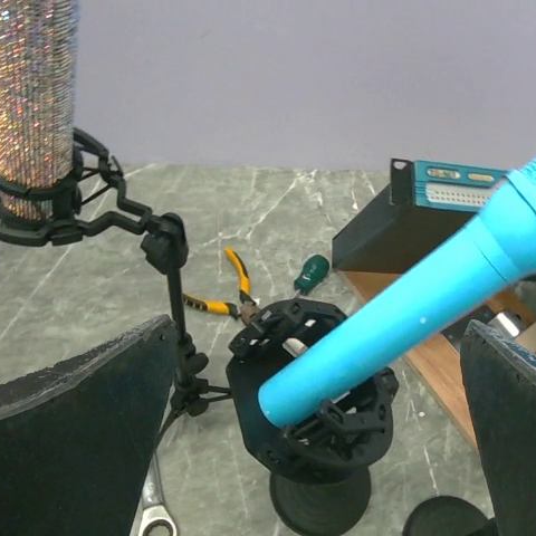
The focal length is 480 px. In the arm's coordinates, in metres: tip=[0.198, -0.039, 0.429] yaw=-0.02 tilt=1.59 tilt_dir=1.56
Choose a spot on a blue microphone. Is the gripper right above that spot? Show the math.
Blue microphone: at (448, 285)
Going straight down, the gripper lands at: (275, 464)
Offset right in the picture ≈ 0.068 m
Offset up in the picture ≈ 0.060 m
Picture right, in the arm's axes = (cos(yaw), sin(yaw)) = (cos(-0.02), sin(-0.02)) = (1.000, -0.020)
Picture up, in the arm's axes = (-sin(yaw), cos(yaw)) = (0.020, 1.000)
Move = offset right × picture right + offset up × picture up = 0.068 × (1.000, -0.020) + 0.060 × (0.020, 1.000) = (0.069, 0.059) m
New position = tip + move = (0.198, -0.039) + (0.069, 0.059) = (0.267, 0.020) m
Length of the move = √(0.069² + 0.059²) = 0.091 m
Lined up (within 0.02 m)? 0.091 ≥ 0.02, so no
